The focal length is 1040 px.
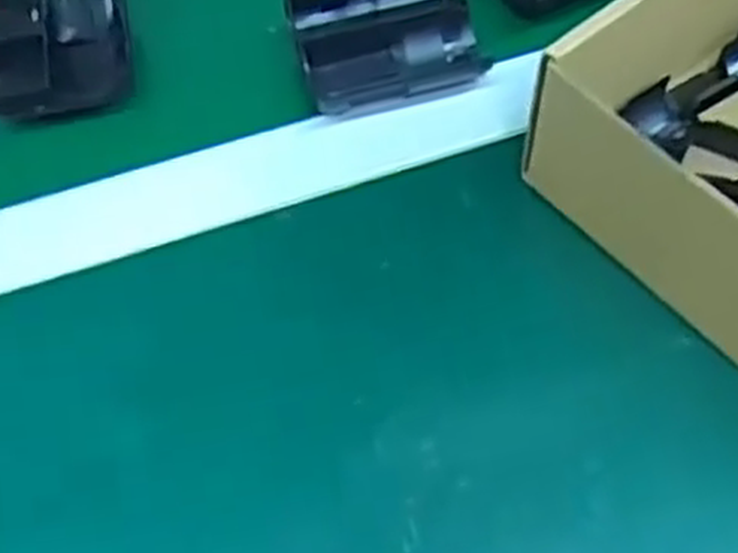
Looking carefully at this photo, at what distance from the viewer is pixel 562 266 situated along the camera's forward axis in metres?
0.412

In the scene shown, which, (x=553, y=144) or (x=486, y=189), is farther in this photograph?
(x=486, y=189)

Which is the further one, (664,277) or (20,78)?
(20,78)

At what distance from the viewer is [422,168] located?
45.3 cm

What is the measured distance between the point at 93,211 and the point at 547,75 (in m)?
0.198

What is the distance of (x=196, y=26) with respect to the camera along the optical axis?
2.520ft

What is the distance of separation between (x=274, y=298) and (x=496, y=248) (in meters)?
0.092

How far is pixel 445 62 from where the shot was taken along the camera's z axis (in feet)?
1.528

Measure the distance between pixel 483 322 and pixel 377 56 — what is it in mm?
138

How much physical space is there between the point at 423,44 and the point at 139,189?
14.1 cm

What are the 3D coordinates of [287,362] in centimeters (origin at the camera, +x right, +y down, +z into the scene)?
(-3.0, 3.2, 38.8)

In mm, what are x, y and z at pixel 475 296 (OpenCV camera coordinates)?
(42, 8, 408)

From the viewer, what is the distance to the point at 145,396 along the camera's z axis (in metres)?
0.377

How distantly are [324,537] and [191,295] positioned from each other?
0.105 metres

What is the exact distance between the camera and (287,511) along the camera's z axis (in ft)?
1.181

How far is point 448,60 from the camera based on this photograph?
46.6cm

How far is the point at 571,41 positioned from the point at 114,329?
19.7 cm

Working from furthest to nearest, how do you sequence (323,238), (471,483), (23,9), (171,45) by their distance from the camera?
(171,45), (23,9), (323,238), (471,483)

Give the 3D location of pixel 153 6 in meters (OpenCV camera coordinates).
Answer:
(-0.157, -0.196, 0.753)

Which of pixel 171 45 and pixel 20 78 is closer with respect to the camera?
pixel 20 78

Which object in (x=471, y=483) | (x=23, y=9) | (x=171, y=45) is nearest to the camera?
(x=471, y=483)

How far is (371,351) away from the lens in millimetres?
395

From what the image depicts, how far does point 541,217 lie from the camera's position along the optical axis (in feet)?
1.401
